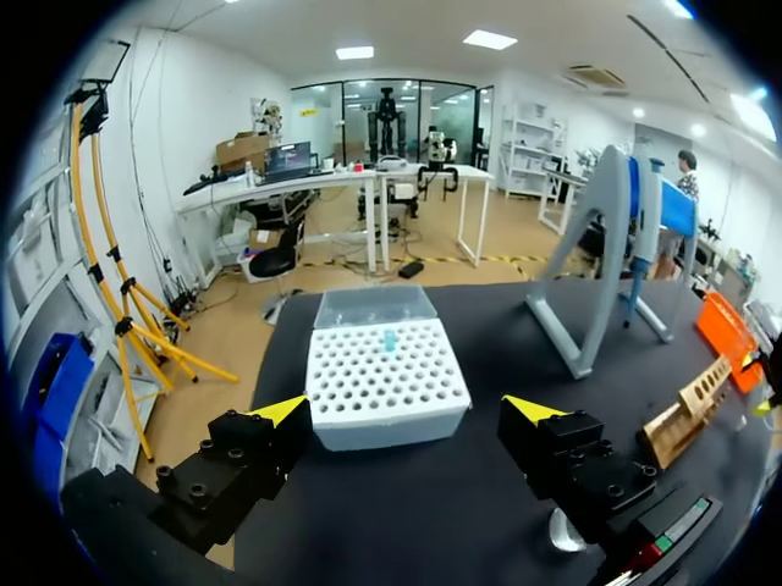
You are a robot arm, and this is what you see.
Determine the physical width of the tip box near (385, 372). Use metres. 0.132 metres wide.
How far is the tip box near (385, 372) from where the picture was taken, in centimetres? Somewhere near 21.0 centimetres.
